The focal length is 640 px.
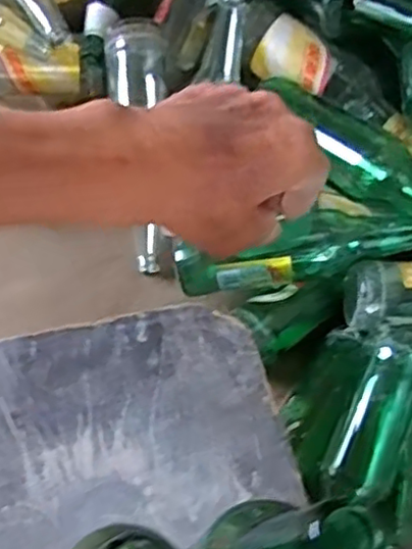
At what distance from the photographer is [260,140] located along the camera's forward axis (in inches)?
13.62

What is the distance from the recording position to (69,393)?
0.49 metres

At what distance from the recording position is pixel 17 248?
734 millimetres

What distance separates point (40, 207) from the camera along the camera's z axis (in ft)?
0.91

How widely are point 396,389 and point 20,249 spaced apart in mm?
429

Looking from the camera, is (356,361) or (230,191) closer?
(230,191)

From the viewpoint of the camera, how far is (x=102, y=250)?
761 millimetres

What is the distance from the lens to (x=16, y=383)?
1.603 ft

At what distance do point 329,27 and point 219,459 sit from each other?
0.51 meters

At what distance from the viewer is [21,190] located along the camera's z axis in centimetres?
26.6

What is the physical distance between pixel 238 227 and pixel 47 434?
0.23 meters

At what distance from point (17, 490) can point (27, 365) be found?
103mm

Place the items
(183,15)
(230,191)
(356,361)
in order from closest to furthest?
(230,191) → (356,361) → (183,15)

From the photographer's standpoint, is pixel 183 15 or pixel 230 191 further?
pixel 183 15

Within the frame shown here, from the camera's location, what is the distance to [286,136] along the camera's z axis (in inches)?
13.86

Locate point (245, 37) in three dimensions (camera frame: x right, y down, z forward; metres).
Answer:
(0.036, -0.250, 0.782)

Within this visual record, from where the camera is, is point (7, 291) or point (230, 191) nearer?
point (230, 191)

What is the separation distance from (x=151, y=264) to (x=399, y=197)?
26.6 cm

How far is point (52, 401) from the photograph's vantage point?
0.48m

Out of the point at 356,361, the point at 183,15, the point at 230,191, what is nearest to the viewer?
the point at 230,191

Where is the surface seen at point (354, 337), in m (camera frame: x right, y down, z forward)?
(0.150, 0.070, 0.691)

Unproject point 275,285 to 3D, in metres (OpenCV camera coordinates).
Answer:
(0.070, 0.016, 0.696)

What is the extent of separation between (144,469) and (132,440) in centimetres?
2.5
